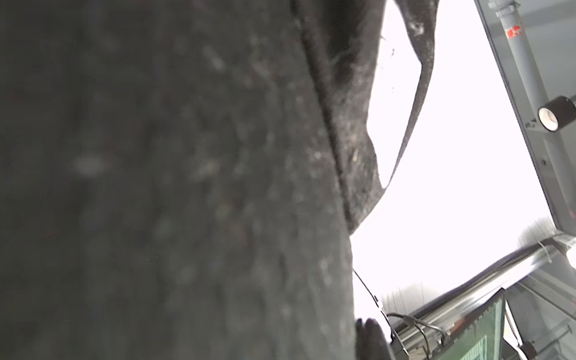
lens-to-pixel (443,151) distance - 30.9 in
distance camera to pixel (425,218) - 32.0 in
pixel (395,290) observed depth - 33.1 in
distance camera to pixel (514,149) - 31.4 in
pixel (425,218)–pixel (408,335) distance - 8.6 in
distance camera to pixel (473,141) - 30.9 in
pixel (408,335) distance to camera - 31.0 in
